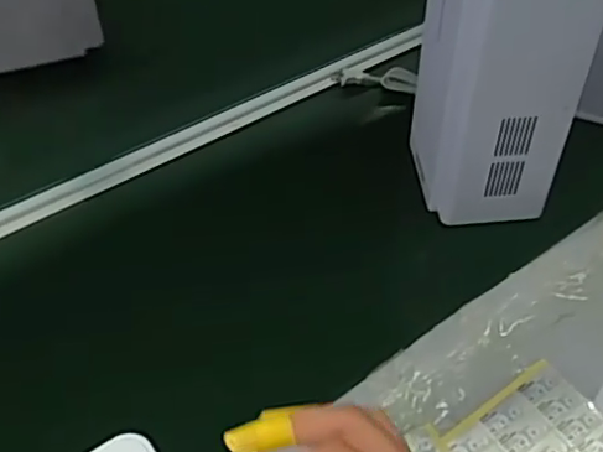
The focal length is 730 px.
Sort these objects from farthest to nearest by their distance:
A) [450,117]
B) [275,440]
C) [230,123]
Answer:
[230,123], [450,117], [275,440]

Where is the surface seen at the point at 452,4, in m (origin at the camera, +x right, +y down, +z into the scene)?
(0.157, -0.231, 0.746)

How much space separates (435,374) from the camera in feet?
2.433

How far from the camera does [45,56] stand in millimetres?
1083

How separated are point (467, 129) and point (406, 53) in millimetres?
306

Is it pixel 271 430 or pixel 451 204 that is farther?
pixel 451 204

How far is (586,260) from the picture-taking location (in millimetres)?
839

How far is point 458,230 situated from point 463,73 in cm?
22.5

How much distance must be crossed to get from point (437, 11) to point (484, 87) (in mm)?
117

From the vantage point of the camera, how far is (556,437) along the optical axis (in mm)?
699

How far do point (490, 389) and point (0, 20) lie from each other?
80.8 centimetres

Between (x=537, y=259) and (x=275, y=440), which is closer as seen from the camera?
(x=275, y=440)

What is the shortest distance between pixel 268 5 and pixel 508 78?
1.043 metres

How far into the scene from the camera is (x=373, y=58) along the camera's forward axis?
1.073m

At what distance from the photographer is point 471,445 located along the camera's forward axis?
69.9cm

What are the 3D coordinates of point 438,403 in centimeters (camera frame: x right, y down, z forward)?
(13.8, 17.7, 72.5)

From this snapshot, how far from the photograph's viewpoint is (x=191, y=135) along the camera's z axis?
0.990 meters

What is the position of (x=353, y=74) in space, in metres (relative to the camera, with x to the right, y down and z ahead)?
(0.077, -0.223, 1.073)

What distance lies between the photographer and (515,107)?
0.772 metres

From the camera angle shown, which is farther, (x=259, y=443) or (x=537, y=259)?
(x=537, y=259)

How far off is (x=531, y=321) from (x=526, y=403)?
9.6 cm

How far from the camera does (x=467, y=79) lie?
74.8 cm

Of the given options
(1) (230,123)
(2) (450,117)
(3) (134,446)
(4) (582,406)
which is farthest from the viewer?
(1) (230,123)
